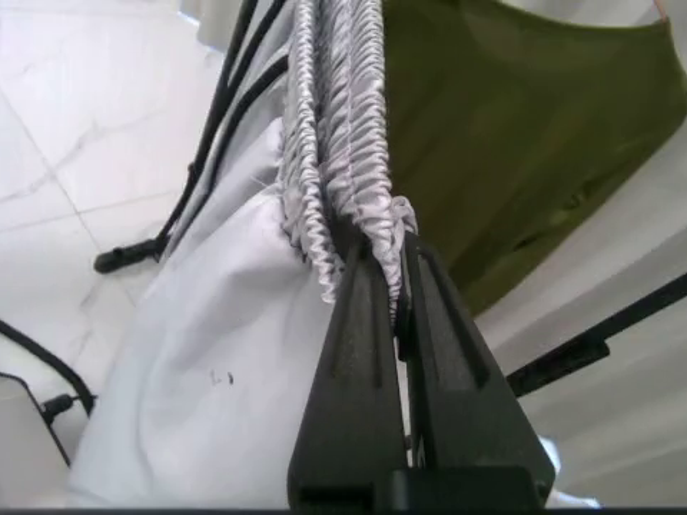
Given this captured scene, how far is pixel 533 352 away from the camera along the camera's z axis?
1316 millimetres

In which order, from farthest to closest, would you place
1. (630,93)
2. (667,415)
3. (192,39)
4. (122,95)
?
(192,39) > (122,95) > (667,415) > (630,93)

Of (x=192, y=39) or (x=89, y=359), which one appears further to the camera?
(x=192, y=39)

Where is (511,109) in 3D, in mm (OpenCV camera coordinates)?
(201, -177, 549)

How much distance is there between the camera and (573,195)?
0.680 m

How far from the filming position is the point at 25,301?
3.253 ft

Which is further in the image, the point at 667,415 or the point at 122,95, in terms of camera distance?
the point at 122,95

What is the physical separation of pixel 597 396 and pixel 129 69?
1.753 metres

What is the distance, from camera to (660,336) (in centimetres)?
108.5

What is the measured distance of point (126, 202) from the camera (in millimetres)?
1252

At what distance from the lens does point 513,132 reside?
0.575m

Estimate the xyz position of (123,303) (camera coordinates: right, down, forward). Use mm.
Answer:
(-515, 109, 1092)

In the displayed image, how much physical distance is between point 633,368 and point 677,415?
0.148m

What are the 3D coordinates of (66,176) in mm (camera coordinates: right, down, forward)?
(-725, -212, 1215)

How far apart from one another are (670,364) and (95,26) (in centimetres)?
200.8

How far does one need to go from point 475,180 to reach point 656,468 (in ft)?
3.466

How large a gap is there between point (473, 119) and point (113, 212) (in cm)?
100.9

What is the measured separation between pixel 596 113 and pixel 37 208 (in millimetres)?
1200

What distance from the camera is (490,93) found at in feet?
1.742

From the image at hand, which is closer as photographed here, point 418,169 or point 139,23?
point 418,169

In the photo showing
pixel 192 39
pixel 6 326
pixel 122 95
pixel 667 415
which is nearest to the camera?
pixel 6 326

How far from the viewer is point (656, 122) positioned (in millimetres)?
585

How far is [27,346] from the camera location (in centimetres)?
94.2
